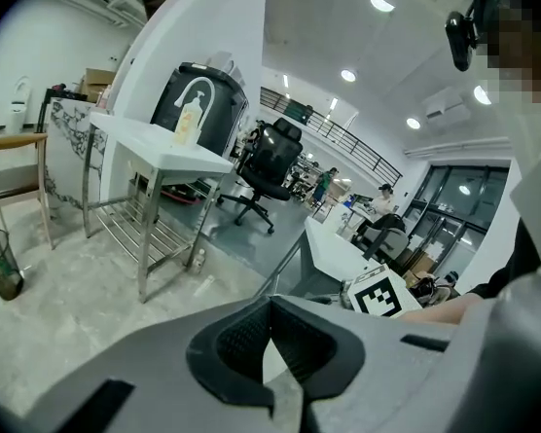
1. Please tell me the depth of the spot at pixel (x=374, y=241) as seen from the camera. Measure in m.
0.63 meters
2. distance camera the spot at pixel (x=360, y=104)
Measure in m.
4.55 meters
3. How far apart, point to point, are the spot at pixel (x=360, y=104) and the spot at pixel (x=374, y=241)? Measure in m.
6.76 meters
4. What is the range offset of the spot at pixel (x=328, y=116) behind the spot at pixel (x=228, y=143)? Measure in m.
3.95 meters
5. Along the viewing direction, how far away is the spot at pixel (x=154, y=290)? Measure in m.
0.68 meters
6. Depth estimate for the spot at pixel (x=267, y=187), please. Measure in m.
1.29 meters
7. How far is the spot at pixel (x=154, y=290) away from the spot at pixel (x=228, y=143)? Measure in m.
1.31 meters
